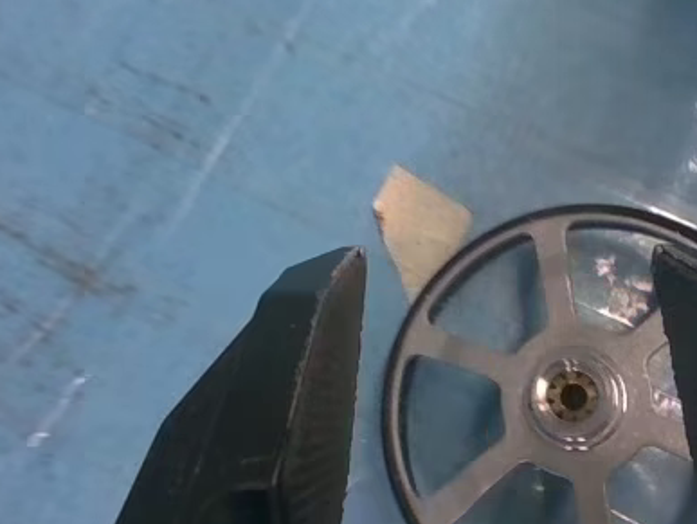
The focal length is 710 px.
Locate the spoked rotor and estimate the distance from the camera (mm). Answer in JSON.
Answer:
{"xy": [570, 400], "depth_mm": 157}

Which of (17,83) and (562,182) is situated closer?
(562,182)

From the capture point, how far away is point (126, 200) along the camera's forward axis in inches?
7.95

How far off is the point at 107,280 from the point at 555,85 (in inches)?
5.10

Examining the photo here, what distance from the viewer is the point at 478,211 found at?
17.9cm

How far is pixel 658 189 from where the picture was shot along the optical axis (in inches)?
6.68

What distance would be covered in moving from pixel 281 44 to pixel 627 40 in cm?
9.5

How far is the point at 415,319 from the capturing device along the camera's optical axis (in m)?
0.170

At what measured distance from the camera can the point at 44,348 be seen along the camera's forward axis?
0.650 feet

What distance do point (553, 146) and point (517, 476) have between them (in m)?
0.081

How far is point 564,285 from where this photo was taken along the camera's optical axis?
6.43 inches

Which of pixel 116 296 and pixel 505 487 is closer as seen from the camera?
pixel 505 487

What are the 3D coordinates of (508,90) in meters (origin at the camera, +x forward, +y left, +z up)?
(0.182, -0.042, 0.045)

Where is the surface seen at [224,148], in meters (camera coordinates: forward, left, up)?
(0.199, 0.034, 0.031)

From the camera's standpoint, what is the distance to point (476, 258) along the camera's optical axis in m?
0.170

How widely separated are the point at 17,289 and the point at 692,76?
0.617 ft

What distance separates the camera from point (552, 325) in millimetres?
162

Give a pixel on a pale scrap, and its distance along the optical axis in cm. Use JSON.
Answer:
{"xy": [418, 220], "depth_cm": 18.2}

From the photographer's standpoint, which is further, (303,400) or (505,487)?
(505,487)
